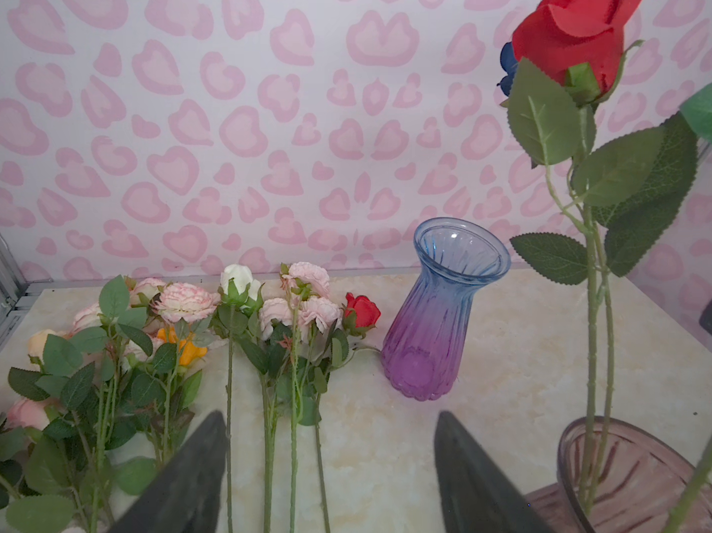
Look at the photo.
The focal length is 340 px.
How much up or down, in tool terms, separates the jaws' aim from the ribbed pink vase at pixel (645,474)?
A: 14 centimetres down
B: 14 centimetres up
A
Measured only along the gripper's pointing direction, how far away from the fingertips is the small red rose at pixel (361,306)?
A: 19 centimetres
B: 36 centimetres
B
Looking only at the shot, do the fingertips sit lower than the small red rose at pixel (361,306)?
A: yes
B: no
A
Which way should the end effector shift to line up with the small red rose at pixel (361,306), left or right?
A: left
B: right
B
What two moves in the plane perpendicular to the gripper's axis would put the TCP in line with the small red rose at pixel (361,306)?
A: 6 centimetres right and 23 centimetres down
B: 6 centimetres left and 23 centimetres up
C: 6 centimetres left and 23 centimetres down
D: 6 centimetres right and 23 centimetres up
A
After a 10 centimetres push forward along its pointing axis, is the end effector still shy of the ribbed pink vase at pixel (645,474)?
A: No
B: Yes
A
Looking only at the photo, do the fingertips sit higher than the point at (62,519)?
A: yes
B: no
A
